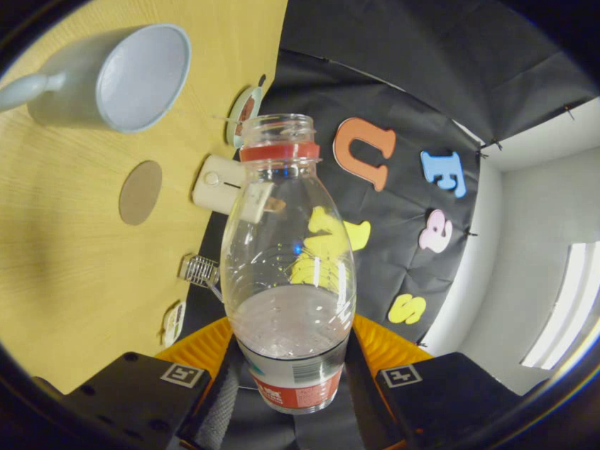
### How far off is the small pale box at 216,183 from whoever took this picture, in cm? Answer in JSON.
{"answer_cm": 45.5}

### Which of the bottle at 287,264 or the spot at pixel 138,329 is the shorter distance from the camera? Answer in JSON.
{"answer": "bottle at 287,264"}

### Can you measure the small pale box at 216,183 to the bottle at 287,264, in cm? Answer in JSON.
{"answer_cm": 42.1}

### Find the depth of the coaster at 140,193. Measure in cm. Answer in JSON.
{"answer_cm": 26.8}

